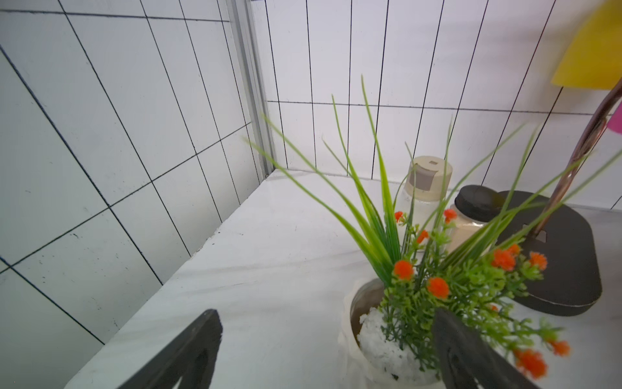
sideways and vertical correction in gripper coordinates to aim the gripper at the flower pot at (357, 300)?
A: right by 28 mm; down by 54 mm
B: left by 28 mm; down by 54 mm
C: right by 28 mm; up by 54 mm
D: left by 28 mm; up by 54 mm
A
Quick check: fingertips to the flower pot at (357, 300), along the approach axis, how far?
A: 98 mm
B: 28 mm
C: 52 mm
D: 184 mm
C
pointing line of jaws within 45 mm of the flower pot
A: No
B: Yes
A
